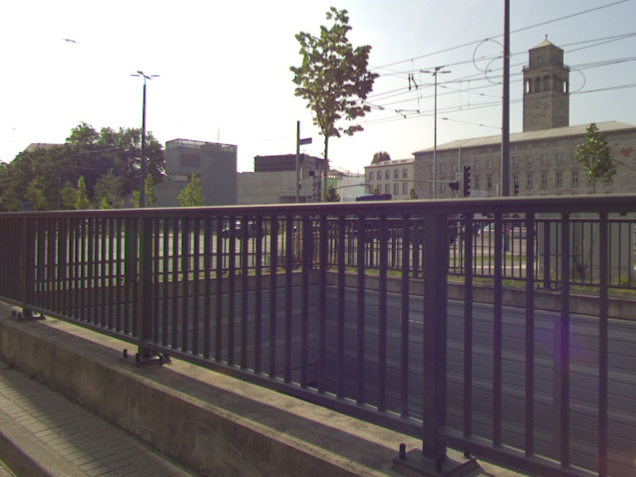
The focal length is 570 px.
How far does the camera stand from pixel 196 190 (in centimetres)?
7303

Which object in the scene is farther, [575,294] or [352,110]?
[352,110]

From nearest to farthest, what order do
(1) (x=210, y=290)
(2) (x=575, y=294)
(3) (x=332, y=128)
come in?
1. (2) (x=575, y=294)
2. (1) (x=210, y=290)
3. (3) (x=332, y=128)

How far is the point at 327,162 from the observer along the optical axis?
1320 centimetres

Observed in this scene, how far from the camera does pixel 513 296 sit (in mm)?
8004

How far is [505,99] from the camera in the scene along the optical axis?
2670 centimetres

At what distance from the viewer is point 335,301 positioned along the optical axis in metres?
10.8

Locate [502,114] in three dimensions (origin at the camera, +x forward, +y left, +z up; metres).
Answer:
(26.60, -8.94, 5.86)

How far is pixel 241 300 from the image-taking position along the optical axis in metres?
10.1

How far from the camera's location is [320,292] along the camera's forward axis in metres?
11.2

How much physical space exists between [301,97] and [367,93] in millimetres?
1457

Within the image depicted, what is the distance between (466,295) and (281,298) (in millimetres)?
3571

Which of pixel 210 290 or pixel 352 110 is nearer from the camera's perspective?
pixel 210 290

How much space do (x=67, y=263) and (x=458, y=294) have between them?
18.7 feet

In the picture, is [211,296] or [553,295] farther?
[211,296]

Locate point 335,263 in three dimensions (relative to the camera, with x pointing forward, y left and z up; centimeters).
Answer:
(1340, -44, -55)

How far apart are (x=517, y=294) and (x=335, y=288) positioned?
3.82 m

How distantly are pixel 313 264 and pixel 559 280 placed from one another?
555cm

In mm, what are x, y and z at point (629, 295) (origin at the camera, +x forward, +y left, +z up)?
(8255, -4778, -855)

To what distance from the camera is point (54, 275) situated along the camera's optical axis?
5.21 metres

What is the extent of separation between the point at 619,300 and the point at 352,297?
480cm

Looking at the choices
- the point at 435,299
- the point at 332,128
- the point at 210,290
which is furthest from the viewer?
the point at 332,128

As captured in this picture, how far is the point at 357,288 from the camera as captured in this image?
10542 millimetres
